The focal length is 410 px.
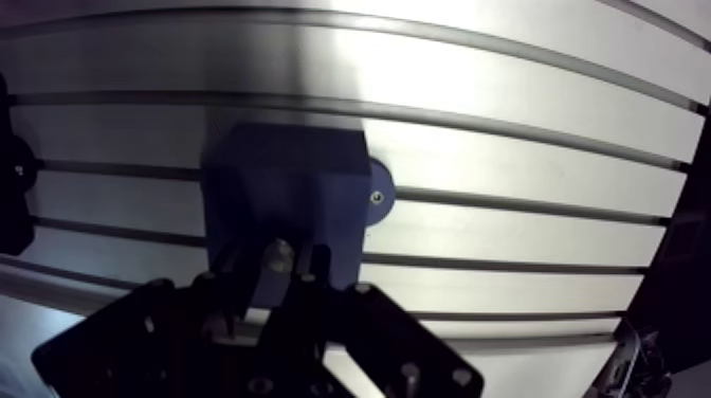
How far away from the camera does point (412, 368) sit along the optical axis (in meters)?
0.095

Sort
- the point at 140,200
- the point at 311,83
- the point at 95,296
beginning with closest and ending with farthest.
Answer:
1. the point at 311,83
2. the point at 140,200
3. the point at 95,296

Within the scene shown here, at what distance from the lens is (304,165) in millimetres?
178

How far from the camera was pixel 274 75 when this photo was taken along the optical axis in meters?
0.215

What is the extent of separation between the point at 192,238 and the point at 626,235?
333 millimetres

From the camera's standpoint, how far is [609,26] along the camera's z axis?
19.8 cm

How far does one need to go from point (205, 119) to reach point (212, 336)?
0.492ft

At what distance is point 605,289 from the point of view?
11.63 inches

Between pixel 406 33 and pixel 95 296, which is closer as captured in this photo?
pixel 406 33

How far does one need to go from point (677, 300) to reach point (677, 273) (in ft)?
0.666

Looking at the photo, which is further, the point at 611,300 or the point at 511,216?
the point at 611,300

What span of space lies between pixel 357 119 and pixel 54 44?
0.206 meters

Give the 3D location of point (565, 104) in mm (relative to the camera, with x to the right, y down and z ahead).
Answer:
(135, -66, 223)

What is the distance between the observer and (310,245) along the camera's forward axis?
0.581 ft

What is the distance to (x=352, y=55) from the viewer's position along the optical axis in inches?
8.29

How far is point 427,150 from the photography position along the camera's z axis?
238 millimetres

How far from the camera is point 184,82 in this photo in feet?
0.702

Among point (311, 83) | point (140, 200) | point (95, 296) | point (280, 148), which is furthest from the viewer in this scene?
point (95, 296)

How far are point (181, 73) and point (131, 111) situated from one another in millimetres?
43

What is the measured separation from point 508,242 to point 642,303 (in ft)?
6.368

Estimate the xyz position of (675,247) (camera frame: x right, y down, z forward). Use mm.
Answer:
(1534, 176, 1460)

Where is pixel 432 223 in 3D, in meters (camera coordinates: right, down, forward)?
(0.053, 0.009, 0.261)

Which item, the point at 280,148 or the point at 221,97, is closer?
the point at 280,148
